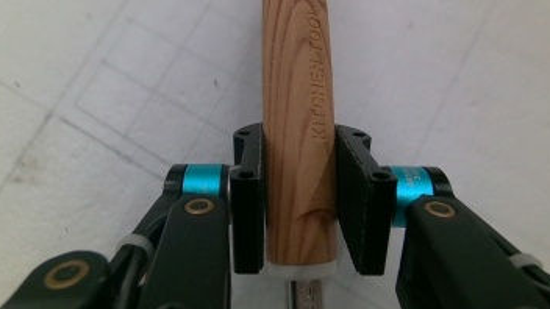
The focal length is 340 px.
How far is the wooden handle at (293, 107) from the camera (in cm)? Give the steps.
True span: about 1.8 cm
Opposite edges: (262, 108), (333, 107)
Span in the image = sqrt((333 - 262)^2 + (108 - 107)^2) = 71 px
Depth = focal length * true span / span in the image = 340 * 1.8 / 71 = 8.6 cm
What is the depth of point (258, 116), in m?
0.122
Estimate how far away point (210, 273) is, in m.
0.051
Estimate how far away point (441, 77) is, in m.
0.122
